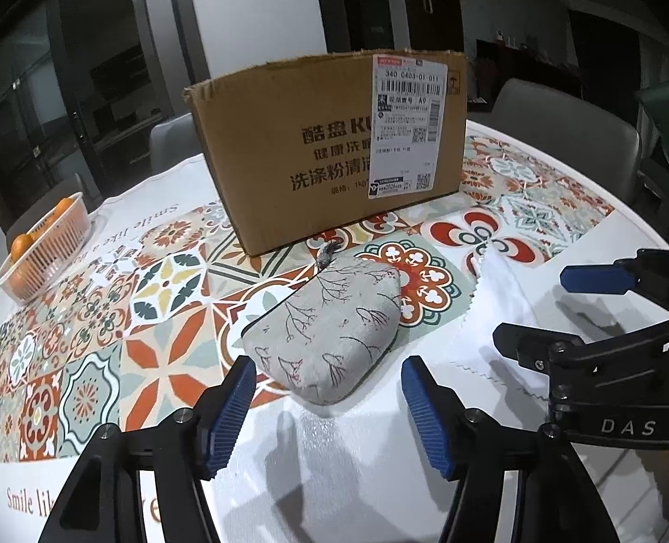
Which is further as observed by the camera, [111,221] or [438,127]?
[111,221]

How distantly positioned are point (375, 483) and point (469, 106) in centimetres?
276.3

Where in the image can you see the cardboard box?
(286,128)

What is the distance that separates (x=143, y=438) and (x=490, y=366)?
0.171 metres

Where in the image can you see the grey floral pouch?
(328, 325)

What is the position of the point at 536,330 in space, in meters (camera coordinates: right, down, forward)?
(0.091, 0.025, 0.101)

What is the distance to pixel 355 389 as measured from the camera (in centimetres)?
14.3

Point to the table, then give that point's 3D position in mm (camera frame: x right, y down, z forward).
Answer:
(493,504), at (37, 53, 40)

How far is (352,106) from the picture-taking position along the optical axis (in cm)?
18.1

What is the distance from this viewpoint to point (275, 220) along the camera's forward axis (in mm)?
220

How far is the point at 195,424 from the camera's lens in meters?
0.069

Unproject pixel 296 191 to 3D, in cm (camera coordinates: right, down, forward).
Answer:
(-2.9, -6.2, 21.0)

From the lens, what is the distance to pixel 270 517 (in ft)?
0.310

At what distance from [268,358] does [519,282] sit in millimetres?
185

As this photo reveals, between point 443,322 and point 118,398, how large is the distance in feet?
0.772

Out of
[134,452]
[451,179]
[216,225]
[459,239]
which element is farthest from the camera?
[216,225]

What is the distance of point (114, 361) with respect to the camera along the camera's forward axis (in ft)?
0.558

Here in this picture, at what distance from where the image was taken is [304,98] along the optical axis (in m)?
0.165

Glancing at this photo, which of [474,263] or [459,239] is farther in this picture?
[459,239]

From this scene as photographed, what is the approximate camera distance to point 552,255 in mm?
198
